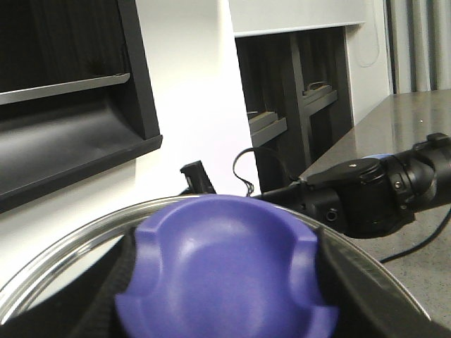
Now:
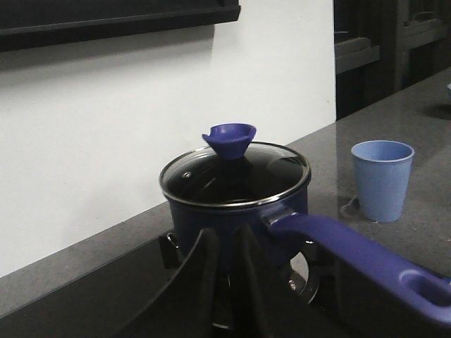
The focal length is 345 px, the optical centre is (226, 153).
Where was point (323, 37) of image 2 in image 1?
[241, 136]
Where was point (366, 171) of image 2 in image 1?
hidden
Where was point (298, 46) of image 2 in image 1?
[220, 150]
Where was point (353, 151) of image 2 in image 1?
hidden
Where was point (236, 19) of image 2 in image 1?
[158, 147]
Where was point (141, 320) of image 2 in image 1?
on the gripper
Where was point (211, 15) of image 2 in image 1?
[132, 151]
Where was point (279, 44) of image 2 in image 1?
[202, 152]
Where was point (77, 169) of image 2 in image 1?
out of view
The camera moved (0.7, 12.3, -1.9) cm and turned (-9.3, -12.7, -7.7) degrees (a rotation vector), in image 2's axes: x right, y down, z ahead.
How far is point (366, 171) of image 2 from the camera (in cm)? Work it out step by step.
Same point in image 1: hidden, so can't triangulate
Estimated depth ≈ 50.0 cm
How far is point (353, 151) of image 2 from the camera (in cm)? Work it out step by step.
Same point in image 1: hidden, so can't triangulate
Estimated depth ≈ 52.0 cm
